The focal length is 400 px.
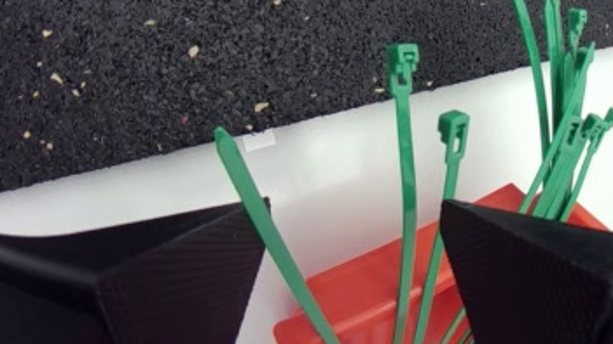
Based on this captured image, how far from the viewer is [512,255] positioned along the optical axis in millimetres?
72

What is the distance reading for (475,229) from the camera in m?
0.090

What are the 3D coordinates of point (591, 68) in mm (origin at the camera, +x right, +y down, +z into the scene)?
(219, -72, 242)

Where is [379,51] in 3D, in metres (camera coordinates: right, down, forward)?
(0.035, -0.057, 0.181)

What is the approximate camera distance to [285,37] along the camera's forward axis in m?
0.169

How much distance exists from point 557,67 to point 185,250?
0.138m

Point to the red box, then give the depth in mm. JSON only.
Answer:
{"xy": [376, 322], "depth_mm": 137}

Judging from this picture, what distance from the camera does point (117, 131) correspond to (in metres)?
0.156

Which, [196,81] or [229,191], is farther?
[229,191]

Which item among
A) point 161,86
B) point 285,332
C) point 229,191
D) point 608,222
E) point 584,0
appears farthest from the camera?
point 608,222

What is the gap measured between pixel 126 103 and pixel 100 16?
0.040 metres

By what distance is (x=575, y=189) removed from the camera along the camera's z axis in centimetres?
14.1

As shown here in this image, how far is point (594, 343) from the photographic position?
46mm

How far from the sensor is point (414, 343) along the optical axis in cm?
15.5

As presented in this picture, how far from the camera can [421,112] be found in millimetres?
204

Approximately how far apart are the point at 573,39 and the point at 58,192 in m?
0.230

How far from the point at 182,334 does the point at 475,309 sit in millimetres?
70

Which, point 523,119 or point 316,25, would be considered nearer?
point 316,25
